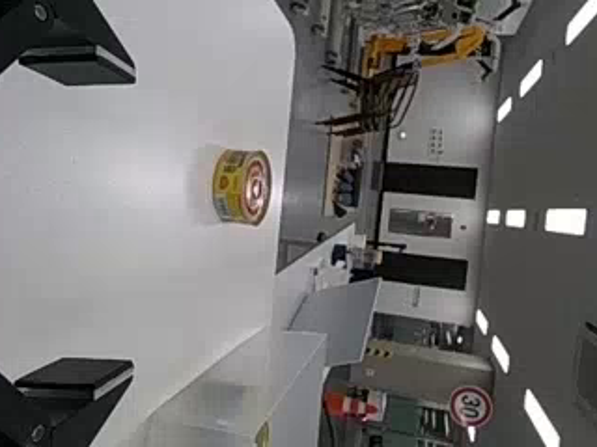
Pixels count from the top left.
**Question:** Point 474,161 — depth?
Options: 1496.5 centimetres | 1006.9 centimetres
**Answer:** 1006.9 centimetres

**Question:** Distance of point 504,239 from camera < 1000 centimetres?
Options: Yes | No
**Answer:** Yes

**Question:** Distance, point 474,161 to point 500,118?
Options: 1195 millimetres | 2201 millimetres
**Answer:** 1195 millimetres

